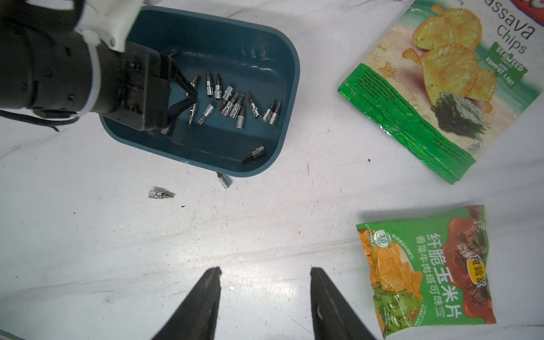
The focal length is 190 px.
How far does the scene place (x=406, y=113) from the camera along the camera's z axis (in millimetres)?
249

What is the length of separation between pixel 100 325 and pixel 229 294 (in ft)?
0.736

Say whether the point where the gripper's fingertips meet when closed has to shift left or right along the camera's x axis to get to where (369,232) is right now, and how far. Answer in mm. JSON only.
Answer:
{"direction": "right", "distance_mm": 131}

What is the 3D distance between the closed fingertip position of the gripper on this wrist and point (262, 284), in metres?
0.213

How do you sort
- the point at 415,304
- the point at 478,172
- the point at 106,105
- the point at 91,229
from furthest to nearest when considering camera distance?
1. the point at 91,229
2. the point at 478,172
3. the point at 415,304
4. the point at 106,105

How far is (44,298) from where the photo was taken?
0.322 m

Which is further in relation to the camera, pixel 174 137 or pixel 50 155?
pixel 50 155

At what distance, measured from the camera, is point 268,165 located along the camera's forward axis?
218 millimetres

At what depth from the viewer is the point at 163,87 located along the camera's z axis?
17.5 cm

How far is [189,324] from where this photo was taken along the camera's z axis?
0.061 meters

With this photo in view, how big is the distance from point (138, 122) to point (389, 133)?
29.3 cm

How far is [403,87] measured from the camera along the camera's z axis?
9.65 inches

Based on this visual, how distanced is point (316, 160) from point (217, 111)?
16.4 cm

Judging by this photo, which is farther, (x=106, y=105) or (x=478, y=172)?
(x=478, y=172)

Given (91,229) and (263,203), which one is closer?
(263,203)

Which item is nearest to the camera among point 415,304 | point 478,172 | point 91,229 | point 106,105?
point 106,105

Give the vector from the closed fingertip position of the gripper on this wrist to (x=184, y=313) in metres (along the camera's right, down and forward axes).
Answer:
(-0.029, -0.005, -0.030)

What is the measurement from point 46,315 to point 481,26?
0.756 meters

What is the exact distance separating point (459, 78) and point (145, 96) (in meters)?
0.357

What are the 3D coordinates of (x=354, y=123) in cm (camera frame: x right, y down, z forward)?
(12.4, -6.0, 26.7)

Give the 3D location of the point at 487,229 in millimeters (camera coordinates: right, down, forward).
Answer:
(286, 71, 245)

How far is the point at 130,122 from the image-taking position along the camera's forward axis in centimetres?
17.3

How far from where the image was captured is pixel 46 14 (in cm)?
9.8

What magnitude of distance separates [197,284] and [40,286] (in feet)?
1.483

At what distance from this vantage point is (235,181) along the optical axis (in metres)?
0.287

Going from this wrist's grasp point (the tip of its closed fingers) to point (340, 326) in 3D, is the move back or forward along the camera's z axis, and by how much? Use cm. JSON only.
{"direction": "back", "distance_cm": 3.4}

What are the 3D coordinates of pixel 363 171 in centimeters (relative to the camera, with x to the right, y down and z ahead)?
(13.5, 0.2, 26.5)
